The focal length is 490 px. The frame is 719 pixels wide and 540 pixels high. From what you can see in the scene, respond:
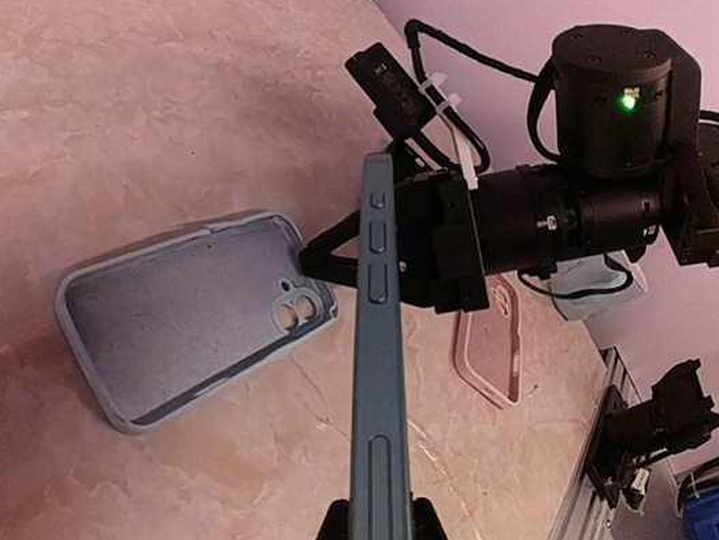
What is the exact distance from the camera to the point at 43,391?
162mm

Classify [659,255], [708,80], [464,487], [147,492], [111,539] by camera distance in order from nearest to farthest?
1. [111,539]
2. [147,492]
3. [464,487]
4. [708,80]
5. [659,255]

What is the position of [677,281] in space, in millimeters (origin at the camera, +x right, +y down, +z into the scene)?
(471, 15, 612)

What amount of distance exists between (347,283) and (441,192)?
81mm

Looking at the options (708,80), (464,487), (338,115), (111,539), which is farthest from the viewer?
(708,80)

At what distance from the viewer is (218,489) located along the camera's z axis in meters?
0.195

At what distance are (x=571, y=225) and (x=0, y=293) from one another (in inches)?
10.68

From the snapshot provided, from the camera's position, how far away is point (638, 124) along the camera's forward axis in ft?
0.610

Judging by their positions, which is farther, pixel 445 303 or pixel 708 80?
pixel 708 80

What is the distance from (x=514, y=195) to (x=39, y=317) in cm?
23.0

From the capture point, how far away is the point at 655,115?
18.3 centimetres

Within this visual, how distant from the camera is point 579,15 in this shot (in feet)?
1.973

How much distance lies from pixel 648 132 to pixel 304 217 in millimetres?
220

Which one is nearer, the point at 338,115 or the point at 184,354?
the point at 184,354

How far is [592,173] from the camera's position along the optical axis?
218 mm

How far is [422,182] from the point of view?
0.236m

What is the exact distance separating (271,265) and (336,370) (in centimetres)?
7.3

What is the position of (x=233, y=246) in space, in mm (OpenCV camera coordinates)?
(-72, -14, 271)

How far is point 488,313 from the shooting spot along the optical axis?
43.4 centimetres

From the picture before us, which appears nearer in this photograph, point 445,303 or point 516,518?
point 445,303

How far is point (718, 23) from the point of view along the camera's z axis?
1.585 ft

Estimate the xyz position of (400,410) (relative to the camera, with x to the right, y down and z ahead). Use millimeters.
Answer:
(7, 24, 81)
